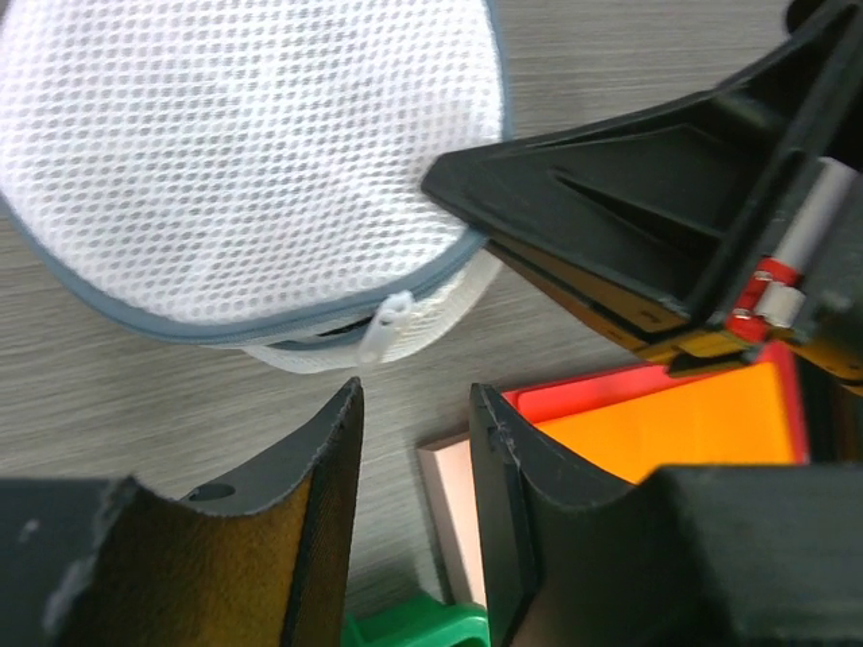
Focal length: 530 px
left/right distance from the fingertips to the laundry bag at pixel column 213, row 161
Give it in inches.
Looks like 2.3 in left.
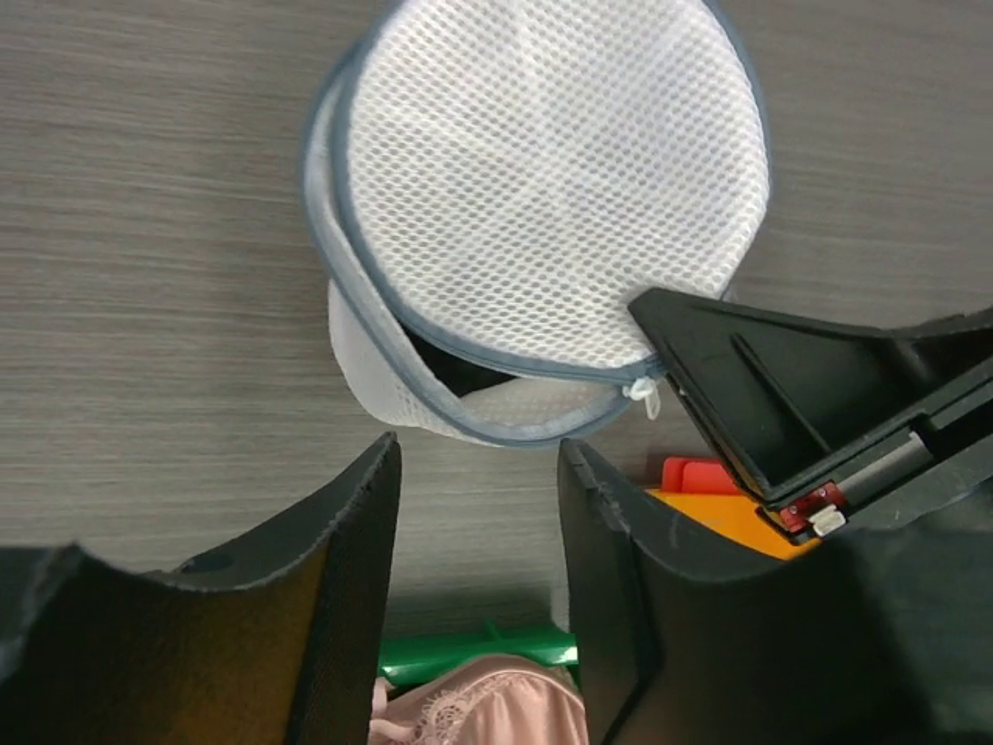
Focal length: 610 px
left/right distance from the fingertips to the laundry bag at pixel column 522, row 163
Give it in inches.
Looks like 0.5 in right.
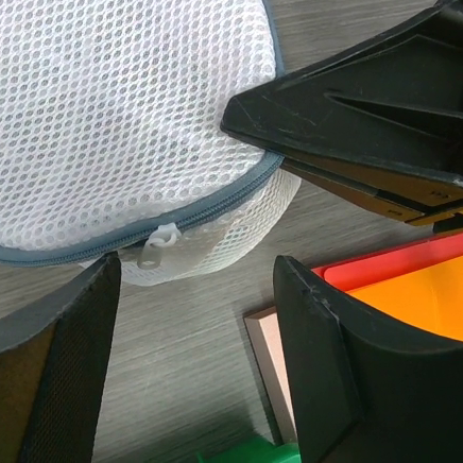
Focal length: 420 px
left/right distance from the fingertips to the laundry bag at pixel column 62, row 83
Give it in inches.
Looks like 1.9 in left.
